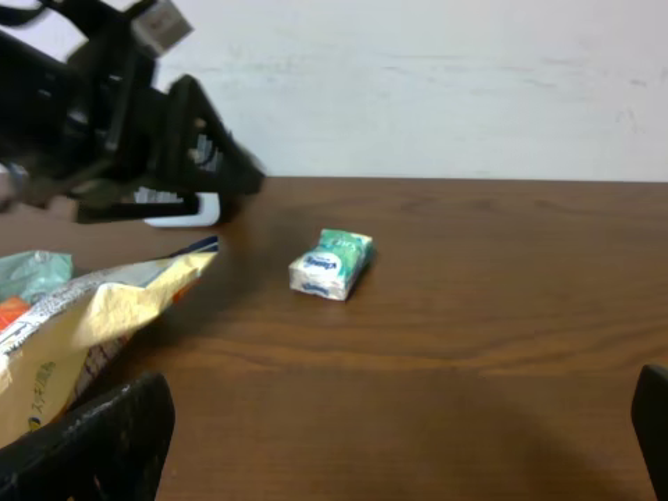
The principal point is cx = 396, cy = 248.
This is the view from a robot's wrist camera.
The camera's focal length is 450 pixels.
How many cm is the packet from the camera along each axis? The axes are x right, y up, z backward; give signed x, y, z.
(-5.3, -1.1, -36.9)

